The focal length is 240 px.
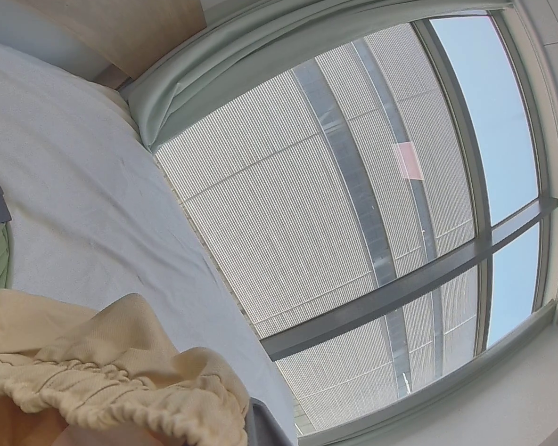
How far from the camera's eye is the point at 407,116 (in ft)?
4.174

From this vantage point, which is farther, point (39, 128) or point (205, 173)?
point (205, 173)

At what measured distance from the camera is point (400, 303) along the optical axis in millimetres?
1354

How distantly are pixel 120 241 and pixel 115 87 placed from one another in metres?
0.834

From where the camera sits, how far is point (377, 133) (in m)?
1.263

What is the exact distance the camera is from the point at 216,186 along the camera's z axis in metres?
1.166

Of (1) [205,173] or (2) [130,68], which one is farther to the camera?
(1) [205,173]

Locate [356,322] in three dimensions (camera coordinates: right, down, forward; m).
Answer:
(0.468, 0.556, 1.338)

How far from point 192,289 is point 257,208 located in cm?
58.9

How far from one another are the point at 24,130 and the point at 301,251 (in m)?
1.235

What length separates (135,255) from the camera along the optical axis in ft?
1.673

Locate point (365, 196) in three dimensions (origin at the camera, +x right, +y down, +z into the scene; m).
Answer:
(0.461, -0.151, 1.326)

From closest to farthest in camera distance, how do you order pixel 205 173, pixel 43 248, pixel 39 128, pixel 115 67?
pixel 43 248
pixel 39 128
pixel 115 67
pixel 205 173

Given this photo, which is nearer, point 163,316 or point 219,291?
point 163,316

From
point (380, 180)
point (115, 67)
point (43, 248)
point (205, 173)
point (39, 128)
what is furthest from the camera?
point (380, 180)

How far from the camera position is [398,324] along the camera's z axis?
4.761 feet

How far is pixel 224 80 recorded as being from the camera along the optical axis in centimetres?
94.5

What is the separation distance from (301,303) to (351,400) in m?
0.947

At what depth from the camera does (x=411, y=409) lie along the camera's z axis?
4.705 ft

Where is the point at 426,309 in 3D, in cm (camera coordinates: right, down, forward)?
(100.9, 52.7, 147.4)

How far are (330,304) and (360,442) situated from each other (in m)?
1.217

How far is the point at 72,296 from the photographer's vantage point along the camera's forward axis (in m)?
0.276

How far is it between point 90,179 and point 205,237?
77.8 cm
